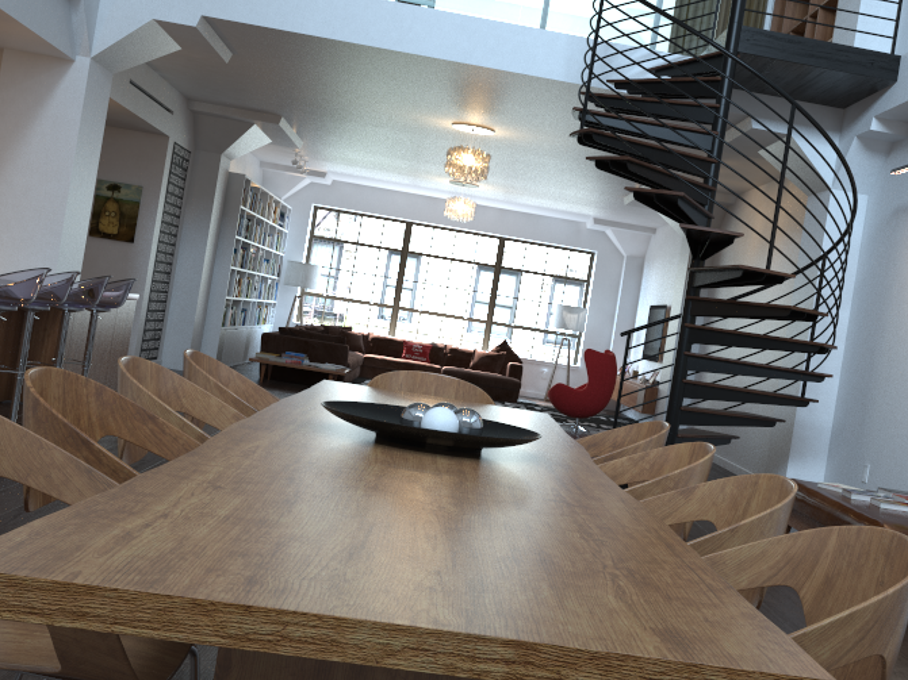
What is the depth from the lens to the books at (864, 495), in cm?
670.8
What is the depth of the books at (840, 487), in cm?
702.0
